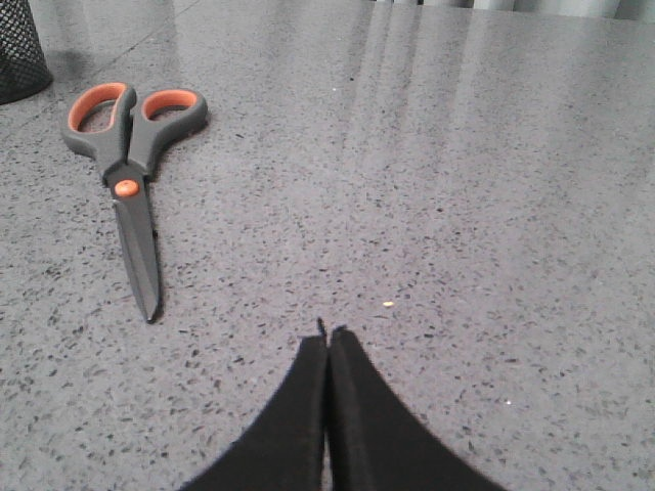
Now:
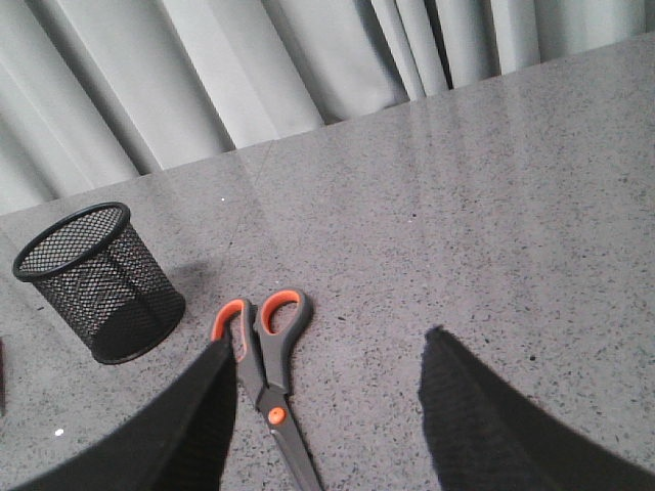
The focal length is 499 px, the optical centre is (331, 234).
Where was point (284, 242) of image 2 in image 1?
[196, 64]
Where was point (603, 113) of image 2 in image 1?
[562, 58]
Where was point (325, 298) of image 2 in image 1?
[228, 116]
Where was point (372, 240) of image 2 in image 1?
[298, 86]
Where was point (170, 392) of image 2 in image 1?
on the gripper
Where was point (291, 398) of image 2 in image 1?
[151, 184]
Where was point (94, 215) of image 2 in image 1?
out of view
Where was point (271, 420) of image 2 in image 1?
[118, 191]
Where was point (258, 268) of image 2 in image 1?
[156, 75]
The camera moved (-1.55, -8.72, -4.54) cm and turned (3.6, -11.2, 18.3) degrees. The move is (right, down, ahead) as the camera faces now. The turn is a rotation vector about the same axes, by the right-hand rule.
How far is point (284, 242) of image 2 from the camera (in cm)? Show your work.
In image 1: (196, 64)
Lens distortion: small
Corrected for the turn = (196, 64) rotated by (-3.6, 11.2, -18.3) degrees = (258, 137)
Parallax in y = 137 - 242 = -105 px
Pixels from centre = 137 - 234 = -97 px
Depth = (focal length * move down - pixels from centre * move ahead) / parallax = (499 * (-8.72) - (-97) * (-4.54)) / (-105) = (-4351.28 - 440.38) / (-105) = -4791.66 / (-105) = 45.6 cm
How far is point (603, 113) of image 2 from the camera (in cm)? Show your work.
In image 1: (562, 58)
Lens distortion: small
Corrected for the turn = (562, 58) rotated by (-3.6, 11.2, -18.3) degrees = (613, -8)
Parallax in y = -8 - 113 = -121 px
Pixels from centre = -8 - 234 = -242 px
Depth = (focal length * move down - pixels from centre * move ahead) / parallax = (499 * (-8.72) - (-242) * (-4.54)) / (-121) = (-4351.28 - 1098.68) / (-121) = -5449.96 / (-121) = 45.0 cm
